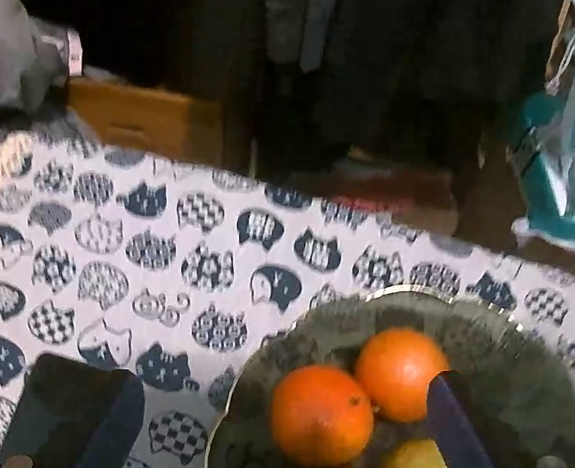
Q1. Of the bowl at <564, 406> and the desk at <155, 230>, which sits deeper in the scene?
A. the desk
B. the bowl
A1. A. the desk

Q2. Could you estimate how far the surface at <339, 266> is from the camera?
A. 64 cm
B. 35 cm
A2. B. 35 cm

Q3. Depth of the surface at <365, 232> from the viewer?
A. 19 cm
B. 10 cm
C. 5 cm
D. 36 cm
A3. D. 36 cm

